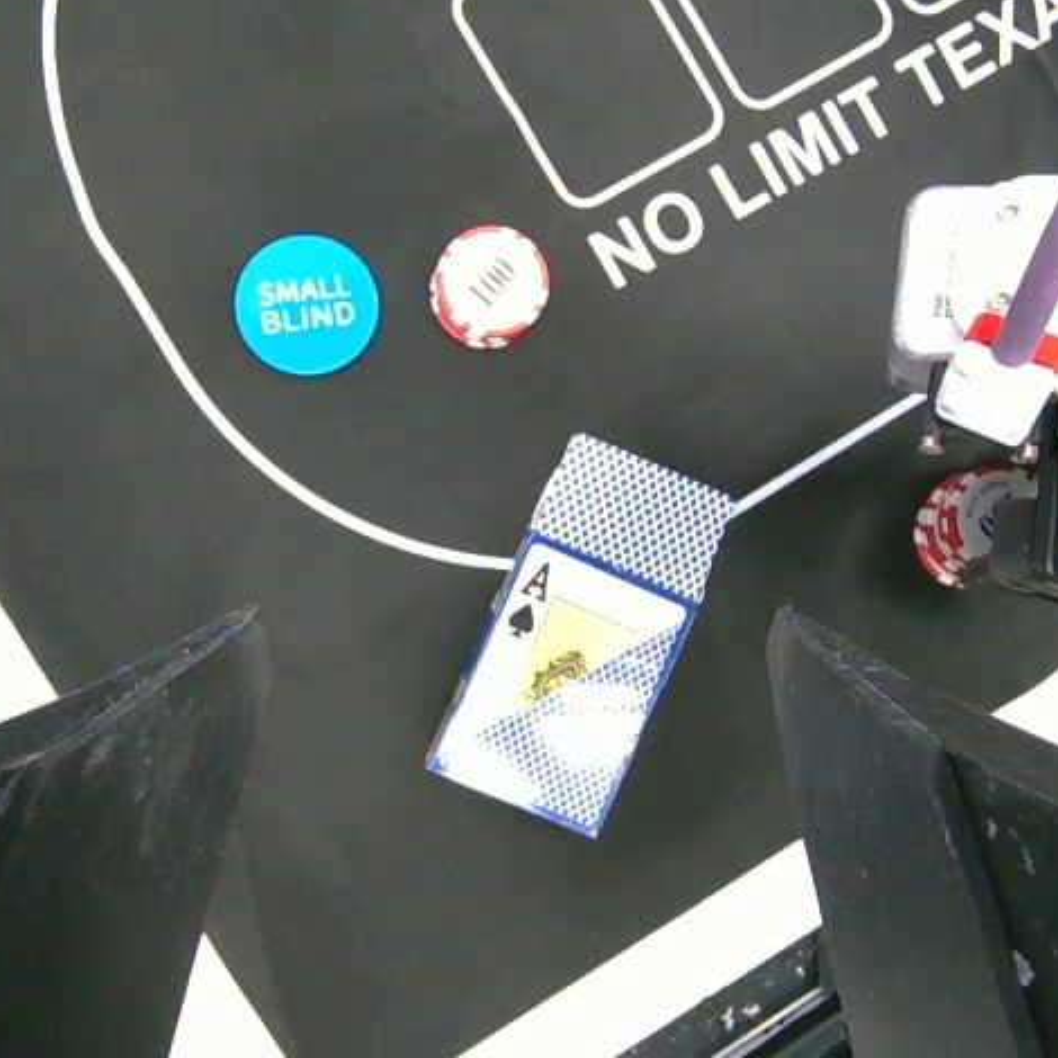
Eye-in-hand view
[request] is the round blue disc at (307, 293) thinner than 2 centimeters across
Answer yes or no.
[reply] No.
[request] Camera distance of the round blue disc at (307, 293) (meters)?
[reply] Around 0.315 meters.
